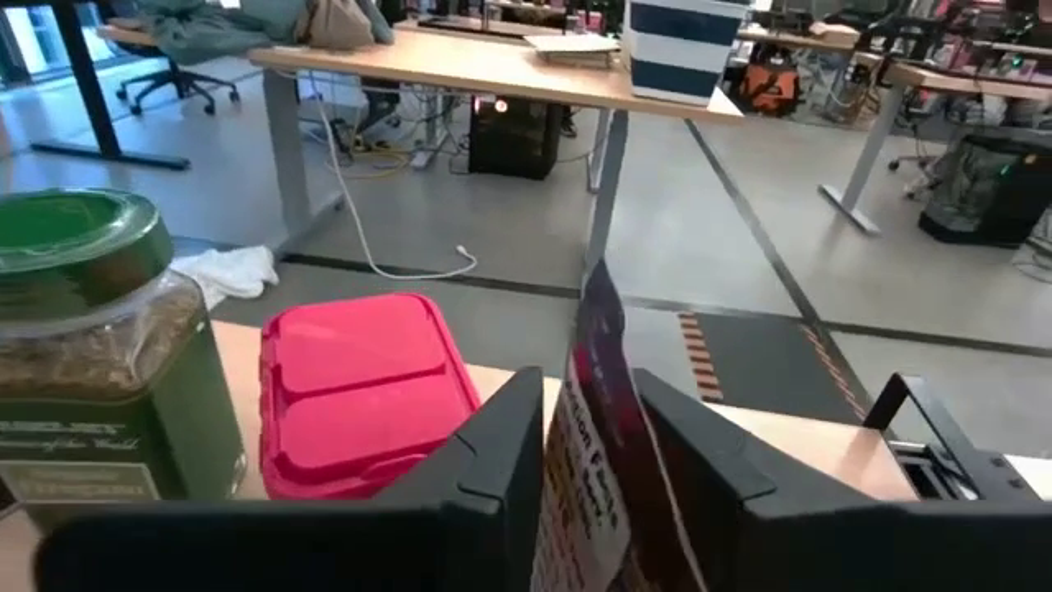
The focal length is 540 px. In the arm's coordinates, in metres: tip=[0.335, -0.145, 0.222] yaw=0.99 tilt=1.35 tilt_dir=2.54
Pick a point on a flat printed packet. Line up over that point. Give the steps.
Flat printed packet: pixel (600, 436)
Where the gripper would land: (588, 389)
Offset right in the image ≈ -0.002 m
Offset up in the image ≈ -0.021 m
Image right, in the arm's axes = (cos(yaw), sin(yaw)) = (cos(0.99), sin(0.99)) = (0.549, 0.836)
Image up, in the arm's axes = (-sin(yaw), cos(yaw)) = (-0.836, 0.549)
Move = offset right · image right + offset up · image up = -0.002 · (0.549, 0.836) + (-0.021) · (-0.836, 0.549) = (0.016, -0.013) m
New position = tip + move = (0.335, -0.145) + (0.016, -0.013) = (0.351, -0.158) m
Length of the move = √(0.016² + (-0.013)²) = 0.021 m
Lined up to begin with (within 0.02 m)? 0.021 ≥ 0.02, so no
